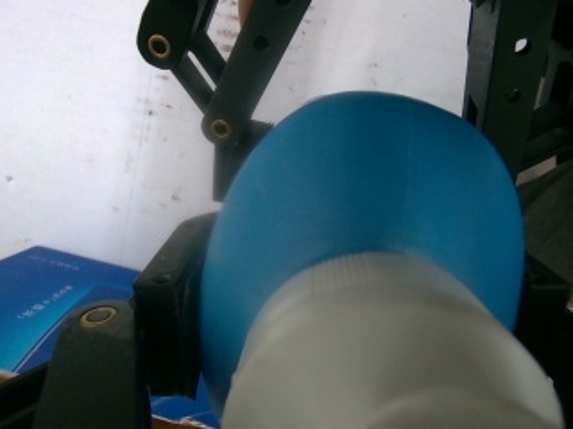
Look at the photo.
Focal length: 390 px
lens-to-blue shoulder @ 359,199 distance	2.7 inches
pixel 81,117 depth value	13.4 inches
range offset pixel 18,222 behind pixel 154,319	11.2 inches
pixel 111,274 camera distance	13.8 inches
Distance (the blue shoulder @ 359,199, pixel 18,222)	15.8 inches
